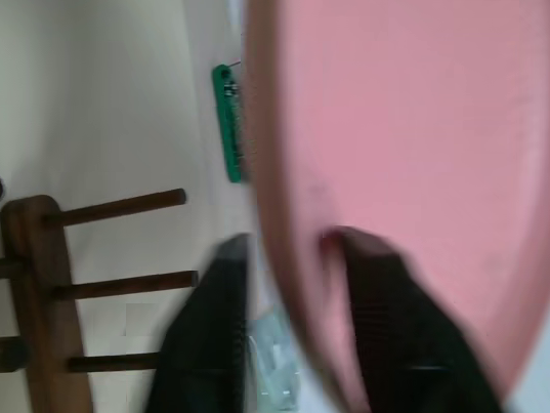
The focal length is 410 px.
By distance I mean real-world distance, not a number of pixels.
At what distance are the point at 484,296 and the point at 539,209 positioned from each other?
50 mm

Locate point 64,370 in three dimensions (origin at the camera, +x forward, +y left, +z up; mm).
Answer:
(186, 102, -79)

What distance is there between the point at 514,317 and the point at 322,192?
12.9cm

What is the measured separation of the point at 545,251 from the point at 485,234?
3.5cm

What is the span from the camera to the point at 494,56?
16.3 centimetres

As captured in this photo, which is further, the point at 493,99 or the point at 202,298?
the point at 493,99

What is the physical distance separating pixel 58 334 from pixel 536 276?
0.726 ft

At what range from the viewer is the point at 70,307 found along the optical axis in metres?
0.195

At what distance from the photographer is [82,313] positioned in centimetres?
21.4

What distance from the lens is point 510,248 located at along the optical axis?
182 millimetres

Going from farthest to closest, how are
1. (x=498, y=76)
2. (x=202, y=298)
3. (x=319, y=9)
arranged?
(x=498, y=76) → (x=319, y=9) → (x=202, y=298)

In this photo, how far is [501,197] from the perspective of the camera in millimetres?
178

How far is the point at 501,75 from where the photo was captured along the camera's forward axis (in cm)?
16.8

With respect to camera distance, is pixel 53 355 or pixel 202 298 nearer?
pixel 202 298

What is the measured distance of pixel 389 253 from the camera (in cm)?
8.0

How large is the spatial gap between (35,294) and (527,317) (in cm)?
21.9

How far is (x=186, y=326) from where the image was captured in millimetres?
66

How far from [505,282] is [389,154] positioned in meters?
0.098

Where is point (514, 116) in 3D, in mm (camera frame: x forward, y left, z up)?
(178, -101, 38)

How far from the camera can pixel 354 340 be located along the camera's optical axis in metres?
0.074

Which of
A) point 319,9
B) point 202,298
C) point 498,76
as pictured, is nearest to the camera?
point 202,298

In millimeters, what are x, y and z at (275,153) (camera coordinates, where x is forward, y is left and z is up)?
(71, 0, 9)

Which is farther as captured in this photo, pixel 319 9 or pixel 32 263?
pixel 32 263
